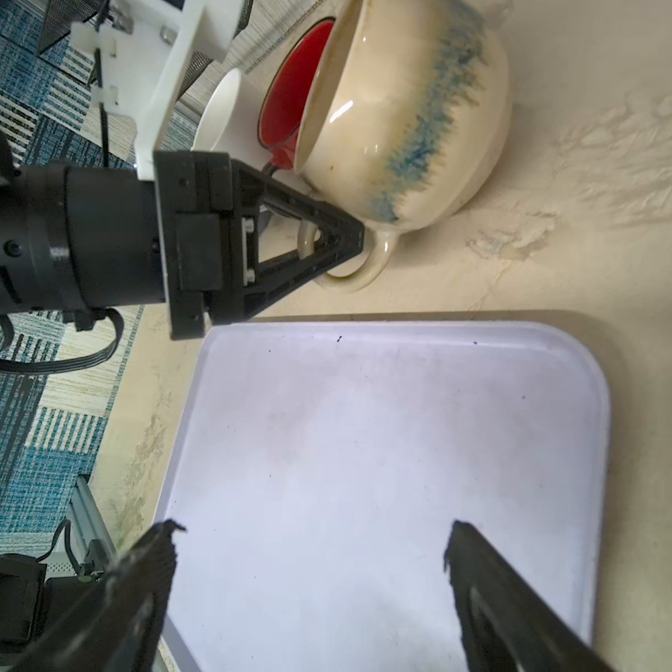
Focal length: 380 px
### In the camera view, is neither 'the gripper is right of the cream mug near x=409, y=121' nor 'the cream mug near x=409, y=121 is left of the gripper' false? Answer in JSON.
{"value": "no"}

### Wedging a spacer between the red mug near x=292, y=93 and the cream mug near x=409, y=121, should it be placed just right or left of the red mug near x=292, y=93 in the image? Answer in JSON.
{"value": "right"}

